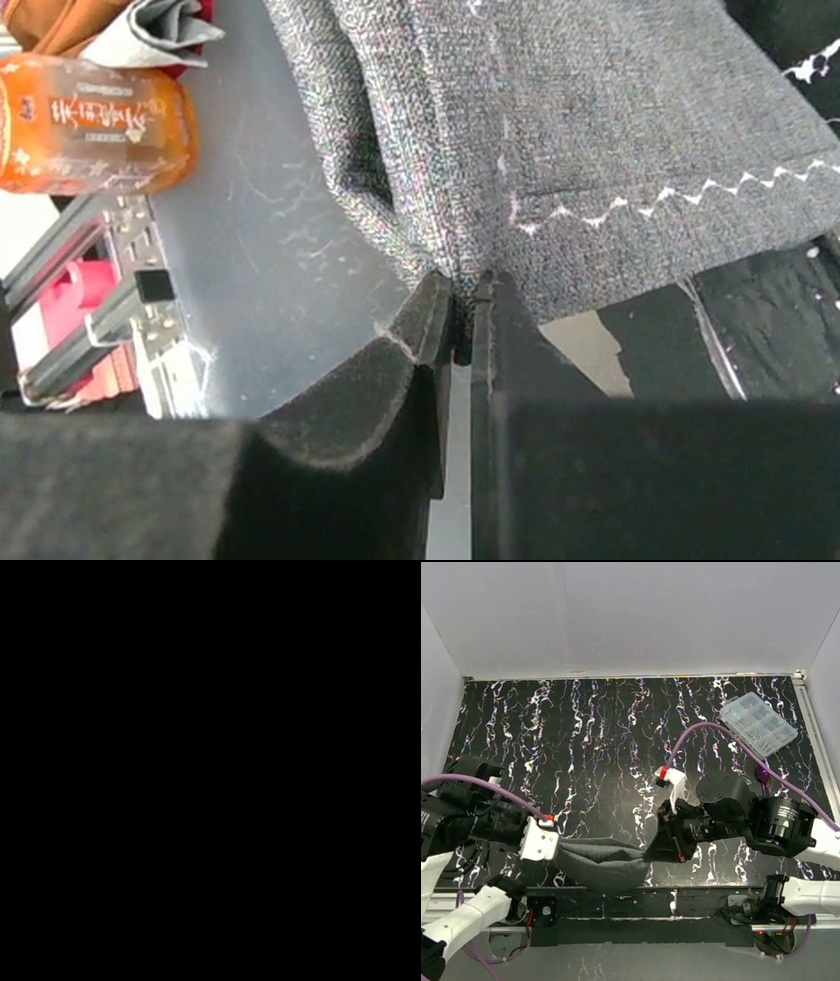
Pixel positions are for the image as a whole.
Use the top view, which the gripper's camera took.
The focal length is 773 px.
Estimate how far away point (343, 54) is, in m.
0.16
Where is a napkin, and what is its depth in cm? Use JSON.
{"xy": [535, 29], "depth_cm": 17.0}
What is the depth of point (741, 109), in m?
0.21
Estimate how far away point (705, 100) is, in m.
0.20
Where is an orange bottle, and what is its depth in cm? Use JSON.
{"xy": [79, 127], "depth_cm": 56.4}
